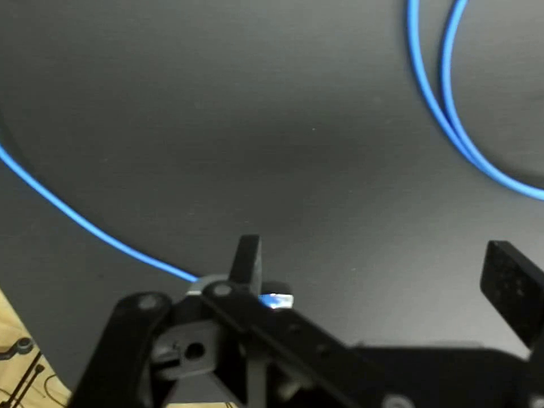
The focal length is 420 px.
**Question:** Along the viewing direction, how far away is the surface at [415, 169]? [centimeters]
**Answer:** approx. 34.5 centimeters

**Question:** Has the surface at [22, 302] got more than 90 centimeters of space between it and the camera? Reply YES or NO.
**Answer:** NO

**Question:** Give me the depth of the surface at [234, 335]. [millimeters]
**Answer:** approx. 102 millimeters

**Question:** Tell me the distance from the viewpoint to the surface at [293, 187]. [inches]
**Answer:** approx. 14.6 inches

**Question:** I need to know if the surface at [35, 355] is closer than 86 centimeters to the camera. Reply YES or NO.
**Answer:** NO

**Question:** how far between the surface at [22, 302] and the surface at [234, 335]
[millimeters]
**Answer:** approx. 490 millimeters

